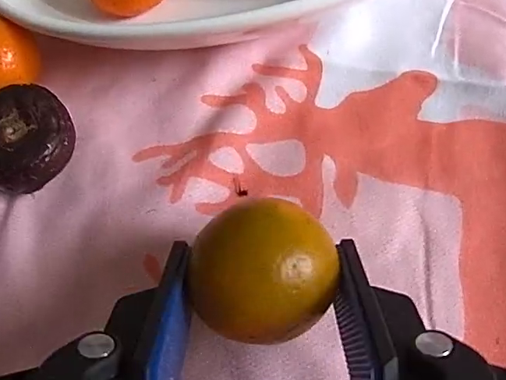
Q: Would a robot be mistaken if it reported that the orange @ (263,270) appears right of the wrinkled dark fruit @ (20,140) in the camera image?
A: no
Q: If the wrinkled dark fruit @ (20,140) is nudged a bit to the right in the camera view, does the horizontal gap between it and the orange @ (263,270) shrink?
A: yes
